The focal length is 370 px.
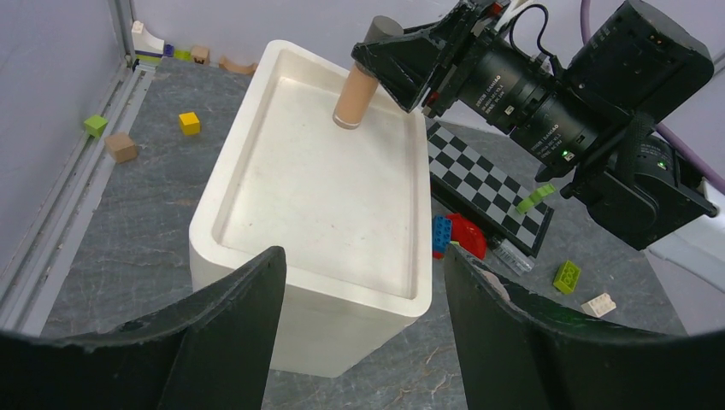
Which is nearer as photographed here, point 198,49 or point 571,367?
point 571,367

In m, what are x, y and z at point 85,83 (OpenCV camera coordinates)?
(-0.457, -0.199, 0.591)

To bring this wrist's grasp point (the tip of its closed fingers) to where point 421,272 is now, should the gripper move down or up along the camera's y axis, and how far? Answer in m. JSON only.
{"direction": "down", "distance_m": 0.039}

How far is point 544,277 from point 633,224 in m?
0.487

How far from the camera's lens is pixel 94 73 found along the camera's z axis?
61.0 centimetres

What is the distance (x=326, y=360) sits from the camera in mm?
414

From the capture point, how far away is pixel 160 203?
538mm

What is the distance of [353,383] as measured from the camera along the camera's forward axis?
48.9cm

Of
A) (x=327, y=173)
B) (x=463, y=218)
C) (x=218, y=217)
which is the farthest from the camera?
(x=463, y=218)

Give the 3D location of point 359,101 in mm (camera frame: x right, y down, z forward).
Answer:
(-9, -106, 371)

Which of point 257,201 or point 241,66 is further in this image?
point 241,66

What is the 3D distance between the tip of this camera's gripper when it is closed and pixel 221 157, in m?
0.185

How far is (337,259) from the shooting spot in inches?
12.32

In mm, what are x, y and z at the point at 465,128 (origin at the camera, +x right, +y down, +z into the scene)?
(238, -191, 904)

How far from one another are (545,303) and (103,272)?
21.14 inches

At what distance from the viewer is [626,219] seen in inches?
10.55

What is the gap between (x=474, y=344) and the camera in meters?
0.106

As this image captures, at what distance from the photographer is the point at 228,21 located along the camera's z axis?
69.9 centimetres

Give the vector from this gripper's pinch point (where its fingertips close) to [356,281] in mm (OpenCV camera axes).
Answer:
(-8, 44, 158)

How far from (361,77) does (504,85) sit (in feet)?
0.445

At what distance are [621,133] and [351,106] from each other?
0.767ft

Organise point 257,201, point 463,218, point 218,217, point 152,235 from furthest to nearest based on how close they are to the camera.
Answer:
point 463,218
point 152,235
point 257,201
point 218,217

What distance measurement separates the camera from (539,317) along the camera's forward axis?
7.7 centimetres

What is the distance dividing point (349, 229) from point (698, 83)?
264 mm

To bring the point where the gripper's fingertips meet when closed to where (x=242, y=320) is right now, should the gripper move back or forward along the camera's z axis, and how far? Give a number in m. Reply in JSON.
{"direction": "back", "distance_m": 0.054}

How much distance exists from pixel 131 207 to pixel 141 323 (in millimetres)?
532

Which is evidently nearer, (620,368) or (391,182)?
(620,368)
